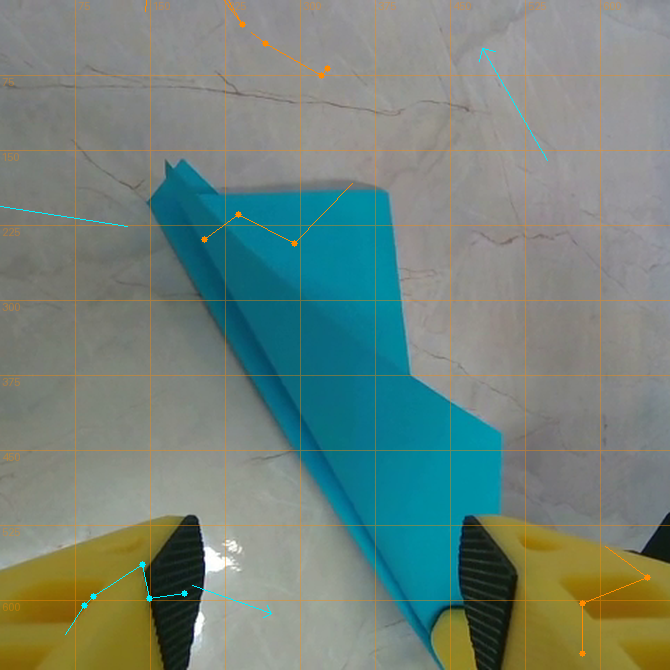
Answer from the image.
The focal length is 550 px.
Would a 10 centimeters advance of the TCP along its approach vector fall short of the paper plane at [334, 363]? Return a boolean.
false
